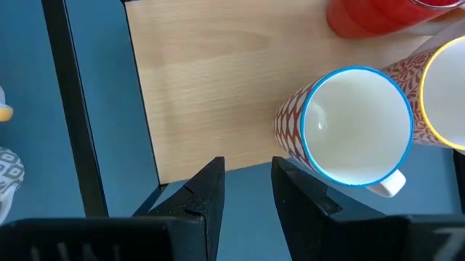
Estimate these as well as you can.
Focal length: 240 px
Suppose the picture is rotated 270 degrees clockwise. Is the white blue-rimmed mug near (370, 115) then in the top or bottom half?
Answer: top
Measuring horizontal pixel position from the image's left edge, is the yellow-rimmed mug near (429, 75) farther from that edge than the grey-patterned white mug near (11, 167)?
Answer: yes
Which direction, as seen by the camera, would carry the grey-patterned white mug near (11, 167) away from the white blue-rimmed mug near (370, 115) rather than toward it: right or left?
Answer: left
To get the grey-patterned white mug near (11, 167) sharp after focusing on the yellow-rimmed mug near (429, 75), would the focus have to move farther out?
Answer: yes
If the robot kept only the left half of the image, would the yellow-rimmed mug near (429, 75) still be visible?
Answer: no
